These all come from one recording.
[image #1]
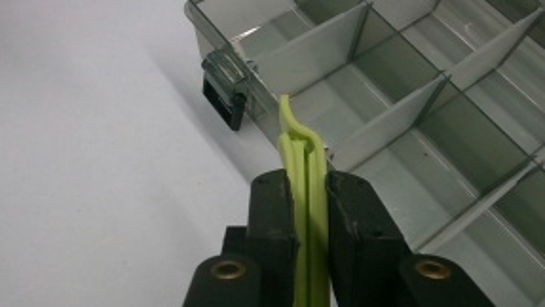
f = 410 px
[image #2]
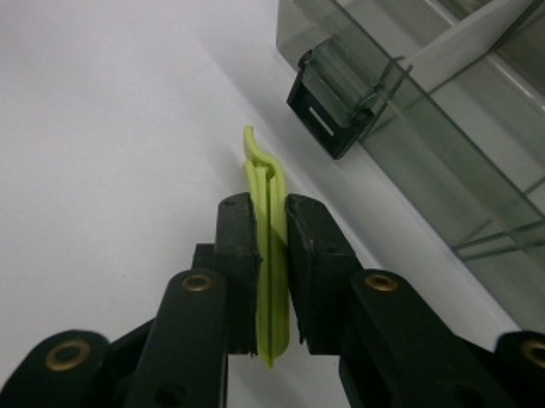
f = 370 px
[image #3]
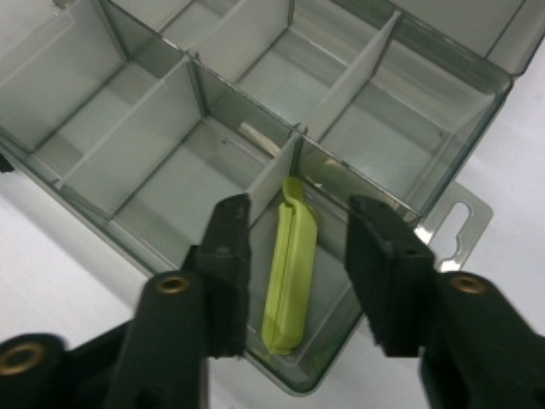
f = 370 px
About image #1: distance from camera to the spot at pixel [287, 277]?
Around 7.1 cm.
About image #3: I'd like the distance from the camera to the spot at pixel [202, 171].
About 16.1 cm from the camera.
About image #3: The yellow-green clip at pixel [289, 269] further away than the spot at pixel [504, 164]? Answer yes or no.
No
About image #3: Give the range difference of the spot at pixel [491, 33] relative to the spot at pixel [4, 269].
Roughly 3.7 cm.
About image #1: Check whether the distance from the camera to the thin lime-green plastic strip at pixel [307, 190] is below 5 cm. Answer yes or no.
No
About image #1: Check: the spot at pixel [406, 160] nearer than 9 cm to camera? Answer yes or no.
No
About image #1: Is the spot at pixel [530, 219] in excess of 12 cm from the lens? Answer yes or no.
Yes
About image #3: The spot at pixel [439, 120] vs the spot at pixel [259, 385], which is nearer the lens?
Should be the spot at pixel [259, 385].
